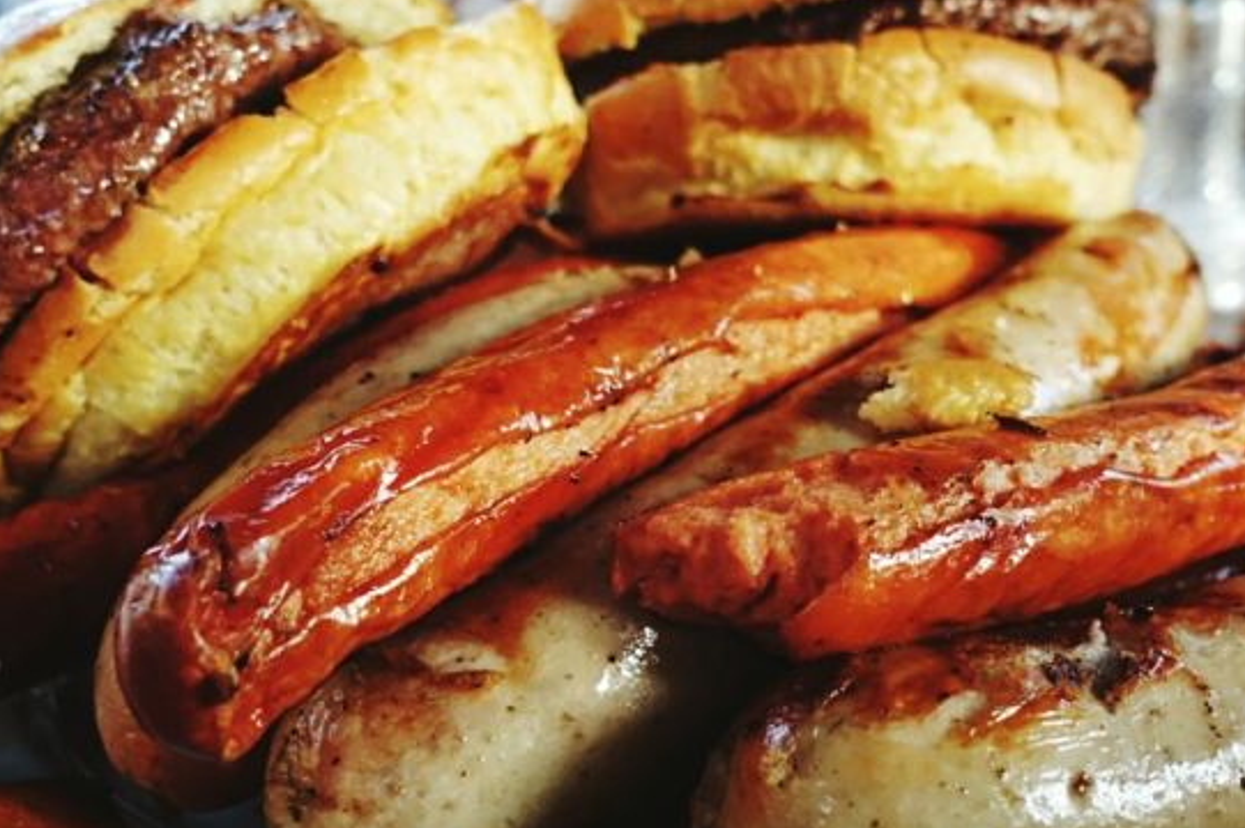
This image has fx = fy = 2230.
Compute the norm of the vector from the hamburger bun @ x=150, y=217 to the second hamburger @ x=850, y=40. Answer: 97 mm
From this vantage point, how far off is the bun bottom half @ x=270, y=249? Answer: 262 mm
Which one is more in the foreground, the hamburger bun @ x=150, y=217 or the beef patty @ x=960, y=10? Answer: The hamburger bun
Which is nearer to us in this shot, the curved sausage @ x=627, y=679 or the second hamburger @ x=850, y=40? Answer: The curved sausage
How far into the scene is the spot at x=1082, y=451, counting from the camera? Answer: 234 mm
